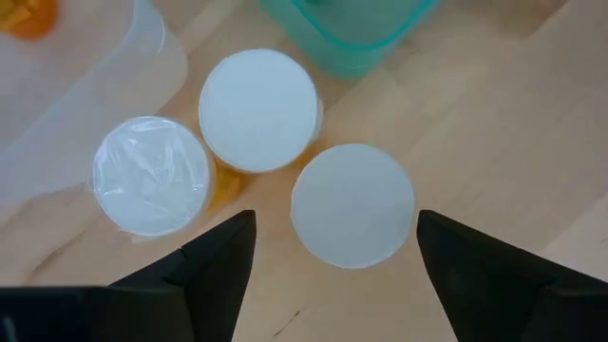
Q: How far do the arm's fingertips sit from the orange bottle?
A: 216 mm
Q: Compute the distance along the gripper's forward axis from the finger tips to the white cap at (353, 191).
A: 6 mm
Q: Operator question: how far should I jog the arm left/right and up/down to center on the white cap at (353, 191)?
A: Right 7 mm; up 11 mm
